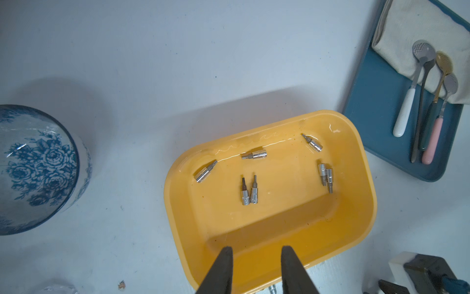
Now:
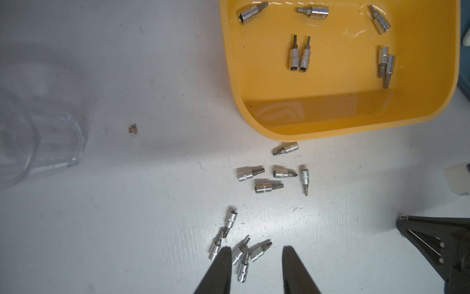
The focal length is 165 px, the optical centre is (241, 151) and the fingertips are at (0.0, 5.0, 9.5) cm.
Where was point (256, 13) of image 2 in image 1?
[207, 172]
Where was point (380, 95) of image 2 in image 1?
[327, 199]
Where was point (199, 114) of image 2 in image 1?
[173, 258]
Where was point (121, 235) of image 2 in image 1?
out of view
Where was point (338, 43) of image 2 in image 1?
[282, 168]
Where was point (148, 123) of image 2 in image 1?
[133, 277]
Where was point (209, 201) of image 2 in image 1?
out of view
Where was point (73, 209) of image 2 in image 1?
out of view
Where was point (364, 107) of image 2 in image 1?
[315, 213]
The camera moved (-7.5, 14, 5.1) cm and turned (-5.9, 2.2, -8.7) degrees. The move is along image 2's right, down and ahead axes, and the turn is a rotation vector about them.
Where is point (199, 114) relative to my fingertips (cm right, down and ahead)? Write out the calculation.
Same point in image 1: (173, 258)
Lens distortion: small, but non-square pixels can throw off triangulation
Estimated depth: about 18.8 cm
Right of the camera: about -4.8 cm
Down from the camera: about -4.0 cm
From the fingertips = (right, down, depth) - fingertips = (-4.8, -4.0, 18.8) - (0.0, 5.0, 9.5) = (-4.8, -9.0, 9.3) cm
Would closing now pinch that exact spot? no
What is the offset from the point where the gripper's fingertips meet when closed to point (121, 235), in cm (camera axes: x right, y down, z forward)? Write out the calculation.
Same point in image 1: out of view, so can't triangulate
Estimated depth: about 18.2 cm
Right of the camera: about -13.3 cm
Down from the camera: about 8.7 cm
From the fingertips = (right, down, depth) - fingertips = (-13.3, 8.7, 18.2) - (0.0, 5.0, 9.5) = (-13.3, 3.7, 8.7) cm
Would closing now pinch that exact spot? no
